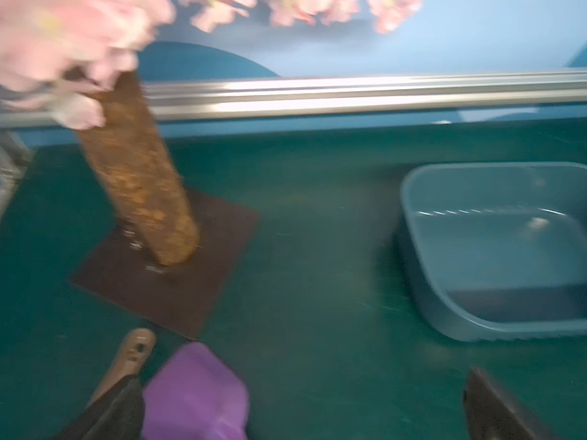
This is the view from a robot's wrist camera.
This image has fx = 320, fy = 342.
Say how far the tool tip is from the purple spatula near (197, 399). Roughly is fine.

That's about 0.19 m.

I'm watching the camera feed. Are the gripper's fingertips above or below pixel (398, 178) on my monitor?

In the frame, the gripper's fingertips are below pixel (398, 178).

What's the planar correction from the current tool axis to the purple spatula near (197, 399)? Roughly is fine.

Move 0.08 m left and 0.15 m down.

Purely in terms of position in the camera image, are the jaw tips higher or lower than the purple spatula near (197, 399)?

The jaw tips are higher in the camera image.

